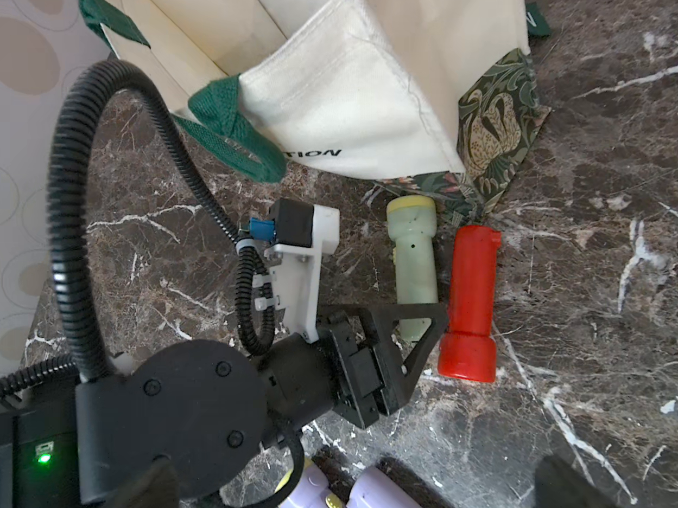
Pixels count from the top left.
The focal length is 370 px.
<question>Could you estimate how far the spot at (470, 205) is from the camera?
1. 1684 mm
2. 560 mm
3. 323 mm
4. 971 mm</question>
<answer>3.</answer>
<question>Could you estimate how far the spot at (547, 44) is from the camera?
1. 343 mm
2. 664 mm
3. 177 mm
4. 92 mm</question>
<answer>1.</answer>
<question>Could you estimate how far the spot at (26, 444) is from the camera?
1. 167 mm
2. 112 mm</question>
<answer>1.</answer>
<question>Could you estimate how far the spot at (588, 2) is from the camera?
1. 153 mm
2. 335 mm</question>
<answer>2.</answer>
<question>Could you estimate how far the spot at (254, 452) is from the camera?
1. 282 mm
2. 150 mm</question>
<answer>2.</answer>
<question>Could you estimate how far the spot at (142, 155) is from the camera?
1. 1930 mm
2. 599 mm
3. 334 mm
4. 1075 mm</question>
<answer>2.</answer>
